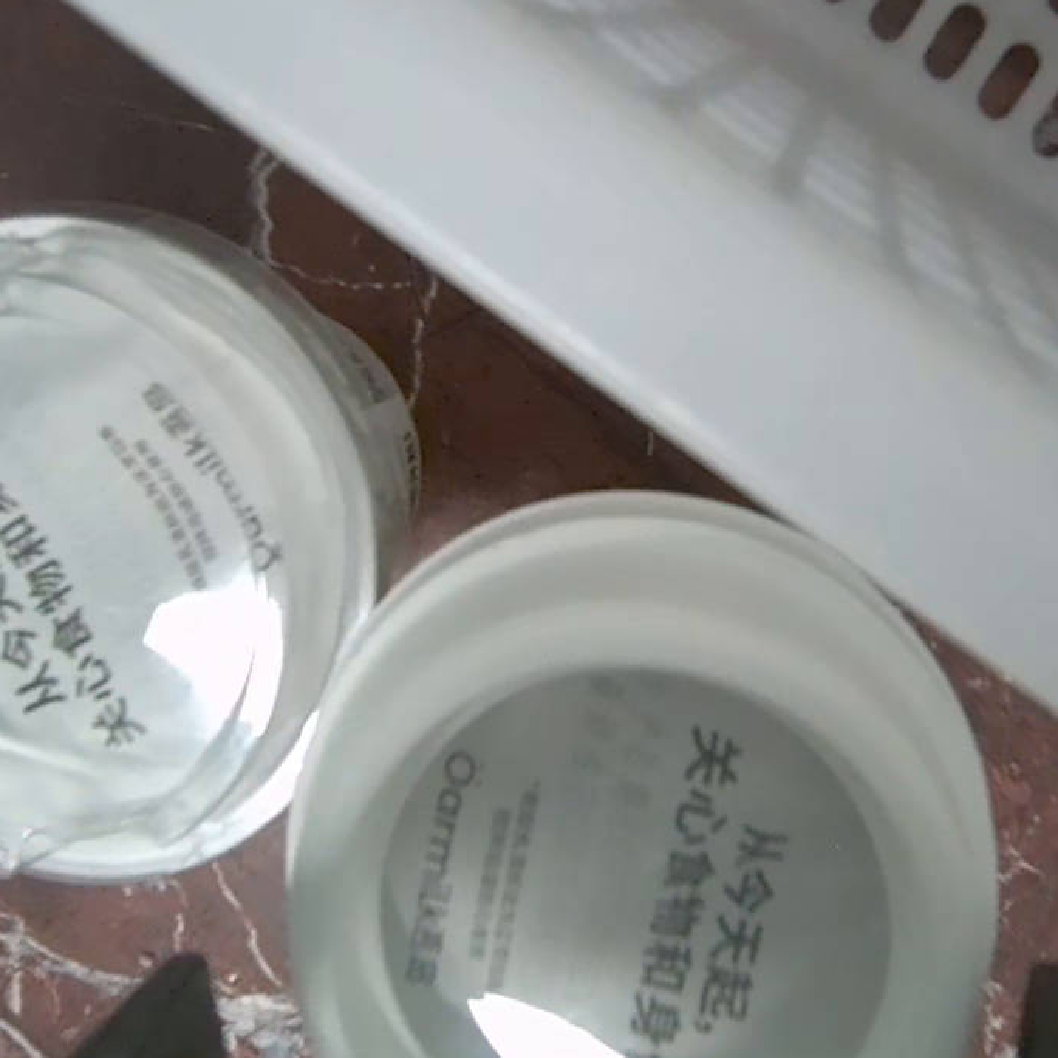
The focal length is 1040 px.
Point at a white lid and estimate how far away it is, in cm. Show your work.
Position in the image: (645, 896)
Opposite edges: (290, 893), (995, 893)
Size in the image = 995 - 290 = 705 px
Real size ≈ 6.6 cm
Distance from the camera = focal length · real size / size in the image = 1040 · 6.6 / 705 = 9.7 cm
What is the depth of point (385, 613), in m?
0.11
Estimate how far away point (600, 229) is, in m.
0.06
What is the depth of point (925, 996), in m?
0.10
